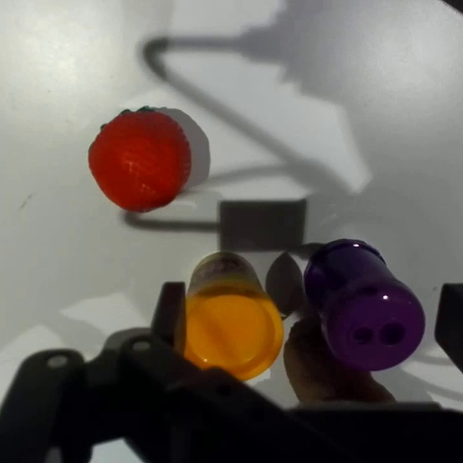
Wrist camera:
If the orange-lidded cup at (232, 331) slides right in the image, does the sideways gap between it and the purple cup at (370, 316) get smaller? yes
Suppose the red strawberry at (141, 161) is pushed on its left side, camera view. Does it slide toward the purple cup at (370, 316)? yes
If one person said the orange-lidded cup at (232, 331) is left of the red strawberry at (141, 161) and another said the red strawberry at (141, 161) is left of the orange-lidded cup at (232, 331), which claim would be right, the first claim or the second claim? the second claim
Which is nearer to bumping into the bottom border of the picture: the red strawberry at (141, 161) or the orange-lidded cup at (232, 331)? the orange-lidded cup
